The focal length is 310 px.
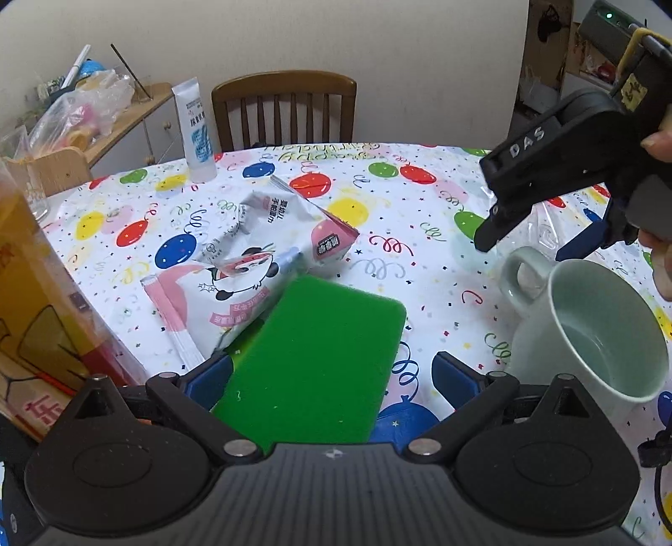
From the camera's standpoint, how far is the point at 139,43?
63.0 cm

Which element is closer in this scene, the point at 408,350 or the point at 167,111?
the point at 408,350

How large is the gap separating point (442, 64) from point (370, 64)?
26.9 centimetres

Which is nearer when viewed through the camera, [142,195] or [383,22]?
[142,195]

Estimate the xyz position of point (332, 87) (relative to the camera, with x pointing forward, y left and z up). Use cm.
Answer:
(81.6, 0.1, 57.4)

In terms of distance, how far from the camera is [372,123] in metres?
1.01

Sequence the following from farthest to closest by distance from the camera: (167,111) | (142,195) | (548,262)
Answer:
(167,111) → (142,195) → (548,262)

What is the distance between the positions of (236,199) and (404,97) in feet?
3.03

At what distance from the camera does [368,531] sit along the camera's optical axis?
37 millimetres

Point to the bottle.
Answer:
(38, 319)

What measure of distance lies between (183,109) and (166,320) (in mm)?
227

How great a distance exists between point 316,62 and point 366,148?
0.67 m

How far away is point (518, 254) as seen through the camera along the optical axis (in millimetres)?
158

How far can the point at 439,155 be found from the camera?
39.3 centimetres

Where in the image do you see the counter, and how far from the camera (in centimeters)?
(424, 269), 23.5 centimeters

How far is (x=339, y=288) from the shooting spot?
17.7 cm

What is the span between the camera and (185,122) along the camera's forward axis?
275 millimetres

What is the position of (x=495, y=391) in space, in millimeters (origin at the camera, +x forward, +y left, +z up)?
(81, -49, -33)

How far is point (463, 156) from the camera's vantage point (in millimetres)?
400
